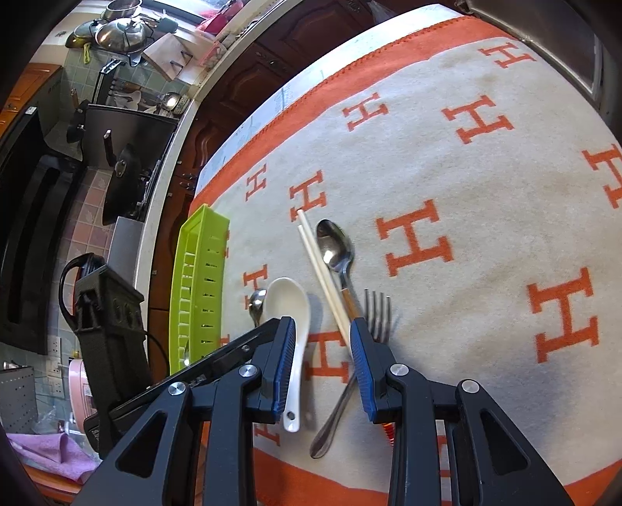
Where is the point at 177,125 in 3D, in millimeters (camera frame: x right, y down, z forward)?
(-590, -578, 711)

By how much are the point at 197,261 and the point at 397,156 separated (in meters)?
0.26

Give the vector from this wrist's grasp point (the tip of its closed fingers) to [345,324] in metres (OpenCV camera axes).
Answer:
(0.015, 0.003, 0.034)

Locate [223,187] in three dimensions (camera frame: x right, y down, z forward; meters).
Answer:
(-0.175, -0.142, 0.382)

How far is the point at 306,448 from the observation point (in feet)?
0.56

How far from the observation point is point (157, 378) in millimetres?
432

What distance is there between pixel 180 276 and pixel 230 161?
0.742ft

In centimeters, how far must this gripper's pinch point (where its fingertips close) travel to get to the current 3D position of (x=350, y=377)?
5.7

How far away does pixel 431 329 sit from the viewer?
13.2cm

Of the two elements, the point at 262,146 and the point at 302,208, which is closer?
the point at 302,208

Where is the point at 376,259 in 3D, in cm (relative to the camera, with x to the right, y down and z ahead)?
(3.9, -0.6, 16.7)

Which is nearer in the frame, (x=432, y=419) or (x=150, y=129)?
(x=432, y=419)

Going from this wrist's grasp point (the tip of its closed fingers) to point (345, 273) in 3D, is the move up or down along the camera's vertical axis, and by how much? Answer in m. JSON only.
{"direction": "up", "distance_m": 0.033}

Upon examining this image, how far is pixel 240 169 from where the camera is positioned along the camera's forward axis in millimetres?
354

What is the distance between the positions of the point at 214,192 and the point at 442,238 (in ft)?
1.35

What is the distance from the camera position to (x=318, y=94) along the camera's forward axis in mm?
259

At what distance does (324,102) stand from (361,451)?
360 mm

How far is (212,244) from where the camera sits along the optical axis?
30.7 centimetres

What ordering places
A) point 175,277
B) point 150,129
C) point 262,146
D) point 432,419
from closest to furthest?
point 432,419
point 262,146
point 175,277
point 150,129

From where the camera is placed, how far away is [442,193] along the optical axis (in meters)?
0.14

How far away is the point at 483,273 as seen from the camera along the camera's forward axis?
11.7 cm

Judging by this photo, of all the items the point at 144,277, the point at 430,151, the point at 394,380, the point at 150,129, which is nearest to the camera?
the point at 394,380

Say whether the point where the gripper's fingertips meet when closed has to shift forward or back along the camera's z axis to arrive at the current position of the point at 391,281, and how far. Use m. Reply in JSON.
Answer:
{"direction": "forward", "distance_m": 0.027}

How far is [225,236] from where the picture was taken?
0.33 meters

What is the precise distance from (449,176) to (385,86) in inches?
5.34

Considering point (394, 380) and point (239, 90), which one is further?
point (239, 90)

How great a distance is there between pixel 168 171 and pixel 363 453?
0.78 metres
